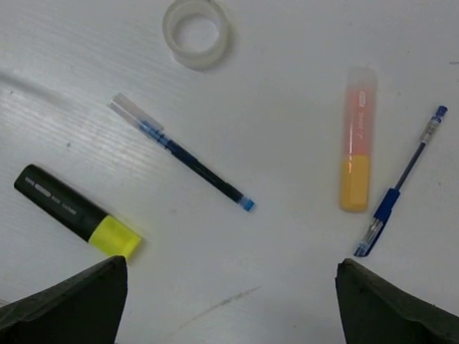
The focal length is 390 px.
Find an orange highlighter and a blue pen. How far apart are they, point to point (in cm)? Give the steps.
Orange highlighter: pixel (359, 113), depth ≈ 33.0 cm
Blue pen: pixel (381, 215), depth ≈ 32.9 cm
Difference across the image ≈ 8.9 cm
Depth difference = 33.0 - 32.9 = 0.1 cm
Total distance = √(difference across the image² + depth difference²) = √(8.9² + 0.1²) = 8.9 cm
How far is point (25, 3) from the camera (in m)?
0.307
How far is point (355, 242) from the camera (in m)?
0.336
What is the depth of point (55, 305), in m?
0.096
